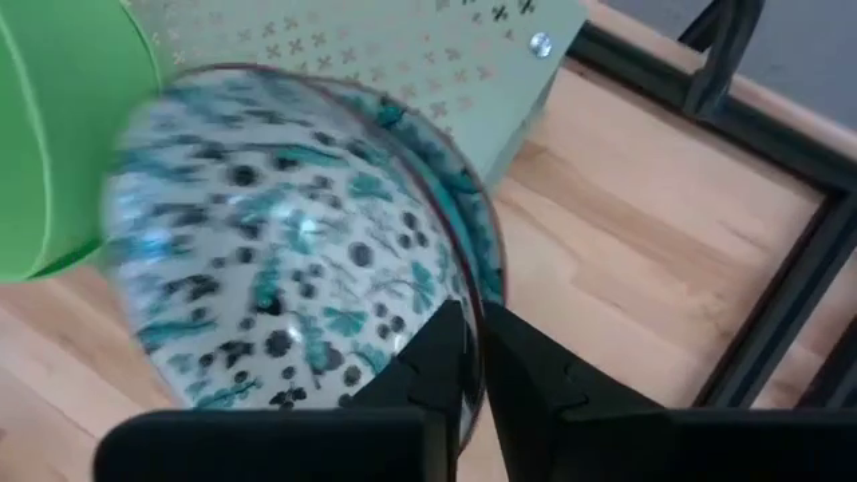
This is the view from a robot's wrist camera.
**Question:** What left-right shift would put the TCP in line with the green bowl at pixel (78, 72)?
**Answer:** left: 11.8 centimeters

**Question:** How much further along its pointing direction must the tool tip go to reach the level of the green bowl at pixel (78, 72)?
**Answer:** 4.5 centimeters

